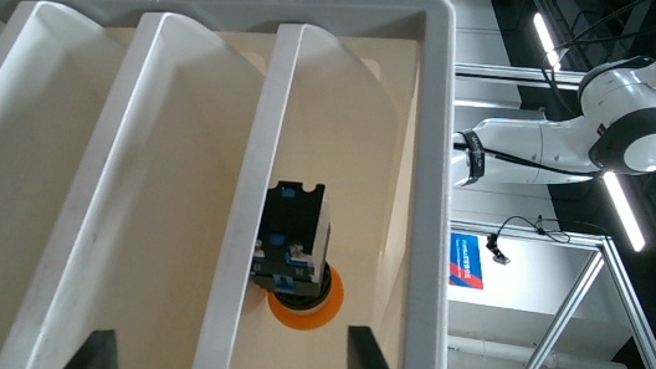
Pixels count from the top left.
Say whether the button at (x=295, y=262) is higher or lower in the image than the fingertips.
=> higher
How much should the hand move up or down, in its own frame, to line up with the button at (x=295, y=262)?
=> 2.2 centimetres up
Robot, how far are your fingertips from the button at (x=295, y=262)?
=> 3.9 centimetres
